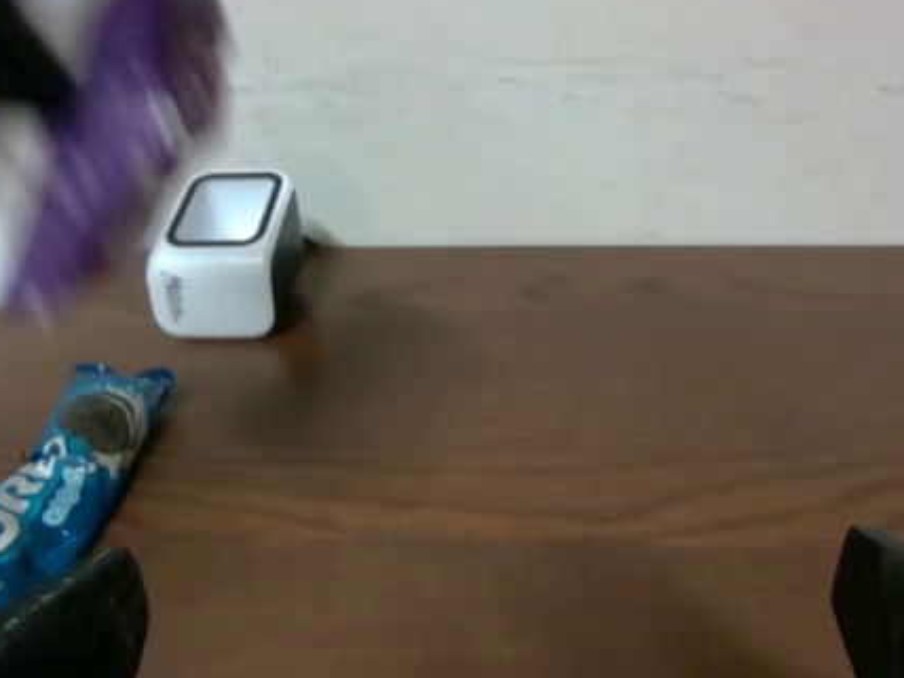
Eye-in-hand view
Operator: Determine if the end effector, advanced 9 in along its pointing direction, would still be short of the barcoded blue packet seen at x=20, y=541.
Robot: no
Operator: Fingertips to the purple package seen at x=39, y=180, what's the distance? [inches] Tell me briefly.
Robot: 8 in.
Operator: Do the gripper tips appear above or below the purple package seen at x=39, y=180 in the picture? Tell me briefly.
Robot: The gripper tips appear below the purple package seen at x=39, y=180 in the picture.
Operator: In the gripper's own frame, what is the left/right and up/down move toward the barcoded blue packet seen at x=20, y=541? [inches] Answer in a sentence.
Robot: It's 8 in to the left and 5 in down in the gripper's frame.
